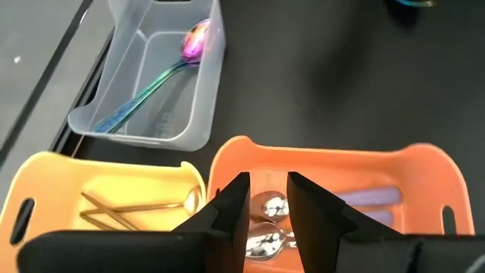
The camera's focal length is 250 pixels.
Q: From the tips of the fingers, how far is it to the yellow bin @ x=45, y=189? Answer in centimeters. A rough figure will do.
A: about 28 cm
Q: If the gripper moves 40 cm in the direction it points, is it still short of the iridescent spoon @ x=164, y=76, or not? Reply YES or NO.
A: NO
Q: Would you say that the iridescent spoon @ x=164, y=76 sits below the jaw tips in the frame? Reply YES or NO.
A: NO
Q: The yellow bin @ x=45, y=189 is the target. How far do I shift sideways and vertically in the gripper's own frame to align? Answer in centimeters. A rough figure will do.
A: 23 cm left, 9 cm down
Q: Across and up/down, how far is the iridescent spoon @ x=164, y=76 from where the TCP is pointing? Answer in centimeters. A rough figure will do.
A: 11 cm left, 2 cm up
